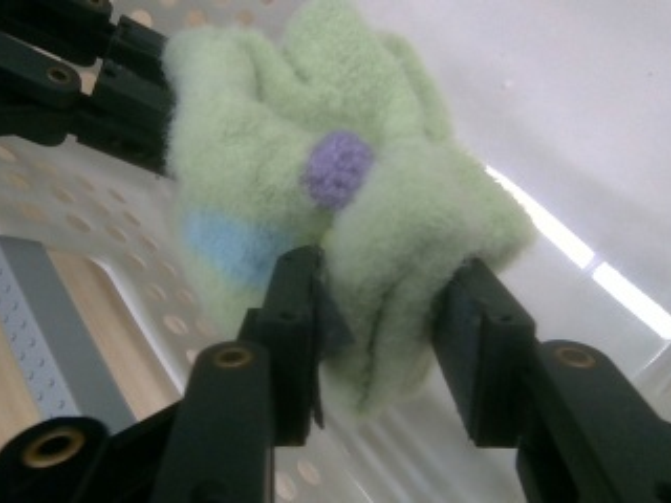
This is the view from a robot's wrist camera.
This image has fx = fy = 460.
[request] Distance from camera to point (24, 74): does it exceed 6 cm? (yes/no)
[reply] Yes
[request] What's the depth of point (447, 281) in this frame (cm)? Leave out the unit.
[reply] 8.5
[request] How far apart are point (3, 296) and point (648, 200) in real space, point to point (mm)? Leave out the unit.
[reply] 188
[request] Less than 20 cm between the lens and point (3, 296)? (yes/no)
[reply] Yes
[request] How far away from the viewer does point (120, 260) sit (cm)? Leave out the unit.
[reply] 16.2
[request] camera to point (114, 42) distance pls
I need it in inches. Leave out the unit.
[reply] 4.6
